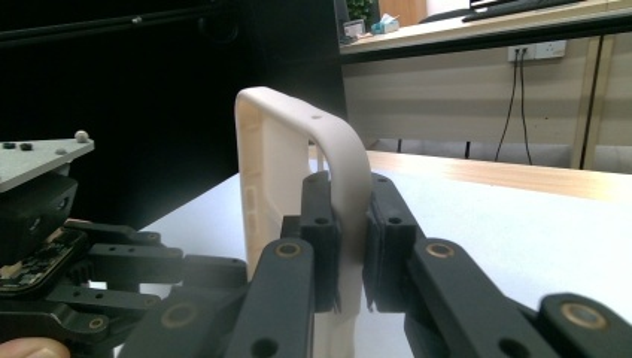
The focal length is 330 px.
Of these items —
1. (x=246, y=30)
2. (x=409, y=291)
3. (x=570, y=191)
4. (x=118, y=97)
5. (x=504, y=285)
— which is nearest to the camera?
(x=409, y=291)

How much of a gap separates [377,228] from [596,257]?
0.903 ft

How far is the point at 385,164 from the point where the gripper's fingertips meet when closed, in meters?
0.428

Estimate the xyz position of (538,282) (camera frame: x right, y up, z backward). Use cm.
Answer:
(17.0, -8.0, -24.5)

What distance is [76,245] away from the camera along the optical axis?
0.173 m

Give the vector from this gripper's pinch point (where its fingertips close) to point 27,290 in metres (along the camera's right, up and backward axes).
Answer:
(-0.124, -0.038, -0.017)

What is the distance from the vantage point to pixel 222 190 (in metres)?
0.533

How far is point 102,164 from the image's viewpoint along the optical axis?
1135 millimetres

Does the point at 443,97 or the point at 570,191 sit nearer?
the point at 570,191

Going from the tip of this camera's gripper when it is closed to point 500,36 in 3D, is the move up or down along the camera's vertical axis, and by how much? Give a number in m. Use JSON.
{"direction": "up", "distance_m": 0.410}

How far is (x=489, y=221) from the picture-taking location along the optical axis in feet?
1.046

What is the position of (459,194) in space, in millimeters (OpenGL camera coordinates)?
(166, -19, -371)

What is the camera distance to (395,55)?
1129 mm

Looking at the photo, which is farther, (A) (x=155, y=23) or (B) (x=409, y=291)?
(A) (x=155, y=23)

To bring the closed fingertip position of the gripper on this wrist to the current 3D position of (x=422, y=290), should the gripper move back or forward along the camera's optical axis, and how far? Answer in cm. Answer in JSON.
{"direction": "back", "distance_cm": 4.6}

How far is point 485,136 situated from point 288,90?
0.905m

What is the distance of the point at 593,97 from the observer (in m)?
1.143

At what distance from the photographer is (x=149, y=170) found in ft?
4.147

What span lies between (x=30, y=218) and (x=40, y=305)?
40 mm

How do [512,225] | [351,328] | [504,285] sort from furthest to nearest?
[512,225] → [504,285] → [351,328]

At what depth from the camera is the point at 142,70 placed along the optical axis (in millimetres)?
1194

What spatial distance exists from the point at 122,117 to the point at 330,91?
2.618 ft

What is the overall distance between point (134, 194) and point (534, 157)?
1.619 meters

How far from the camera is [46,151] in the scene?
0.547ft

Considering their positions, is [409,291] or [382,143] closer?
[409,291]

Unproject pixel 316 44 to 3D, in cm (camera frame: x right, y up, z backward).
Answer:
(0.6, 54.1, -130.4)

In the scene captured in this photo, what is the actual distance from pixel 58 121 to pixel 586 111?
1.814 metres
